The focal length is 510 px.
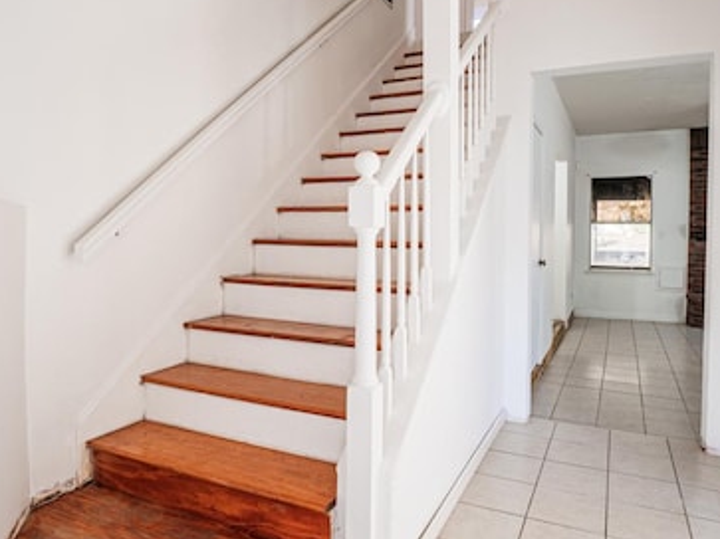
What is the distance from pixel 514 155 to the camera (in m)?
3.11

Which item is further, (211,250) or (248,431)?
(211,250)

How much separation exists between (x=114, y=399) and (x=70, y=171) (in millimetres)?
902

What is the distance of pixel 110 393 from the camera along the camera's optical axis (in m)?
2.05

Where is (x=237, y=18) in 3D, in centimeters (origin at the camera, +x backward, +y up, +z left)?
(-262, 135, 65)

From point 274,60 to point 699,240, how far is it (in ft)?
20.2

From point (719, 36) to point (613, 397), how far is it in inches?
98.6

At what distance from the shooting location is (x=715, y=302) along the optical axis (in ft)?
8.89

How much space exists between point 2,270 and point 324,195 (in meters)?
1.79

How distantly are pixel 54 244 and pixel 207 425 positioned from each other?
0.88 metres

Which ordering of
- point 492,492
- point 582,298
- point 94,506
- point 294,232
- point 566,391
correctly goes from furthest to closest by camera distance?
point 582,298, point 566,391, point 294,232, point 492,492, point 94,506

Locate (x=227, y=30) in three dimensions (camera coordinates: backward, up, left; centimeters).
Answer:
(-256, 125, 69)

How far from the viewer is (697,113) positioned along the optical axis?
5628 millimetres

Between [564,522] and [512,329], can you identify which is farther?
[512,329]

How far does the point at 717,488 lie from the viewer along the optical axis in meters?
2.42

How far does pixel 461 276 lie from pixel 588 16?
187 centimetres

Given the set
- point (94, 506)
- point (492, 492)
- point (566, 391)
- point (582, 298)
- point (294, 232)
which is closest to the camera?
point (94, 506)

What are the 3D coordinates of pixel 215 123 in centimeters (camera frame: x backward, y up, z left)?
(-235, 70, 68)

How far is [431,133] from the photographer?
6.66 feet

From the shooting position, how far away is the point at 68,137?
1829 millimetres

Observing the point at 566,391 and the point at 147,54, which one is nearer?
the point at 147,54

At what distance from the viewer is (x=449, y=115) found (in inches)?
80.5

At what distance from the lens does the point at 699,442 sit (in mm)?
2921
